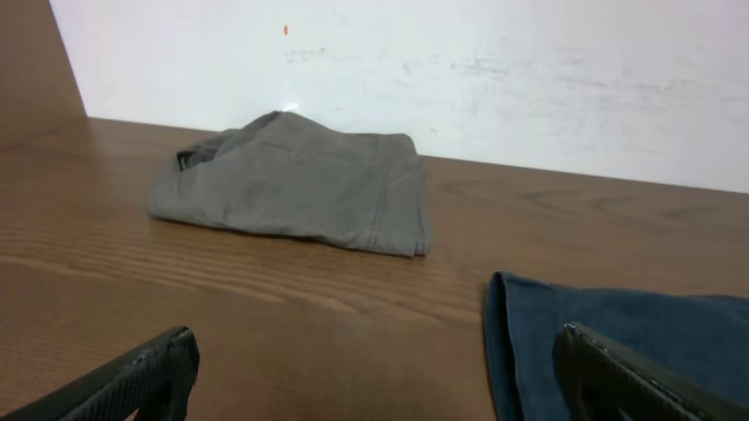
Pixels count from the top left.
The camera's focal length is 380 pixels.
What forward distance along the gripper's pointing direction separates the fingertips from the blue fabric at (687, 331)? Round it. Approximately 16 centimetres
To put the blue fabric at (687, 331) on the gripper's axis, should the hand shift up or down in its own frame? Down
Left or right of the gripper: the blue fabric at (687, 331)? Right
